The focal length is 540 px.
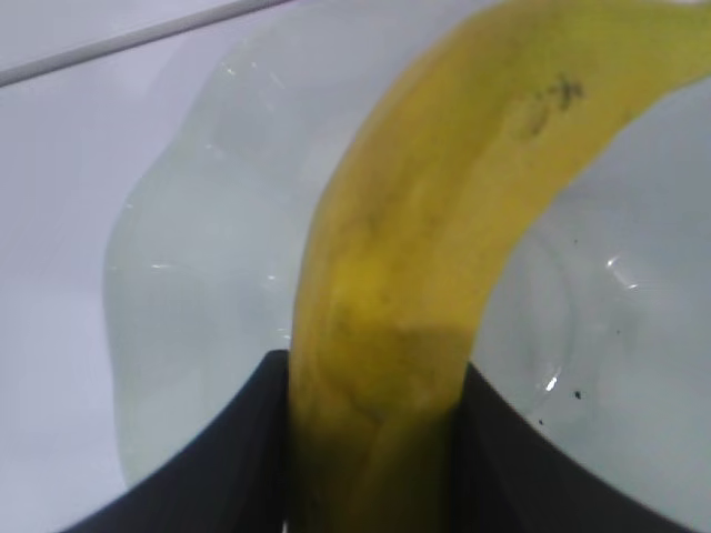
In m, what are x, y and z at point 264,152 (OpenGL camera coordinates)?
(-0.033, 0.035, -0.199)

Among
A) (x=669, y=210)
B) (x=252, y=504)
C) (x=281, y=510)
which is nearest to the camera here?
(x=252, y=504)

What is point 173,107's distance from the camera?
0.219 metres

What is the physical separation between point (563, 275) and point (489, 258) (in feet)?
0.423

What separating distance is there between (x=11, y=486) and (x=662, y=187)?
11.00 inches

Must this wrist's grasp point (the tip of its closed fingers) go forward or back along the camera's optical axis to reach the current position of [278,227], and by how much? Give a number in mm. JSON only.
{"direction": "forward", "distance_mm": 85}

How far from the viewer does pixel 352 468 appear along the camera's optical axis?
0.088 meters

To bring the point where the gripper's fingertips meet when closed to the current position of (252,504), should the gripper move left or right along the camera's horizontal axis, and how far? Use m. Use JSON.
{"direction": "left", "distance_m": 0.018}

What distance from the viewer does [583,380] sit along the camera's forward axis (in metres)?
0.206

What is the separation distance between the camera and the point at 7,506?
0.735 ft

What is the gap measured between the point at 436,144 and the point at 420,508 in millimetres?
60

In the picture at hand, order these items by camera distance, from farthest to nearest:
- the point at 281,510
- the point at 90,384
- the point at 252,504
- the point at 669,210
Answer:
the point at 90,384
the point at 669,210
the point at 281,510
the point at 252,504

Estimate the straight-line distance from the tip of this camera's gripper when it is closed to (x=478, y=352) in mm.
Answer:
99

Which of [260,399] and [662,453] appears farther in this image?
[662,453]

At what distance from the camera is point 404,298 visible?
0.084 m

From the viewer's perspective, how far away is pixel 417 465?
0.297 feet

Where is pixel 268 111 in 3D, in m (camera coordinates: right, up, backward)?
(-0.032, 0.049, -0.196)

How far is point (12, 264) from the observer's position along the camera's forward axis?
223 mm

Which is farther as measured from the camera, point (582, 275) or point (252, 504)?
point (582, 275)

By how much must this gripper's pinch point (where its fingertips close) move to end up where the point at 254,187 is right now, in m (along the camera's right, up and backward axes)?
(-0.040, 0.055, -0.082)

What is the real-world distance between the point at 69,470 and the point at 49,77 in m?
0.159

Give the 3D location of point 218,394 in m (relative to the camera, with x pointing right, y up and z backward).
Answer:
(-0.053, -0.056, -0.211)

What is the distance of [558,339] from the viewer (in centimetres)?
20.7

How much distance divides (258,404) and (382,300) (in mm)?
30

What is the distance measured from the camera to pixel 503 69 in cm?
8.5

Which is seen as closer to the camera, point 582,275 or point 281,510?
point 281,510

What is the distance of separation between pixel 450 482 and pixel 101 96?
20.0 cm
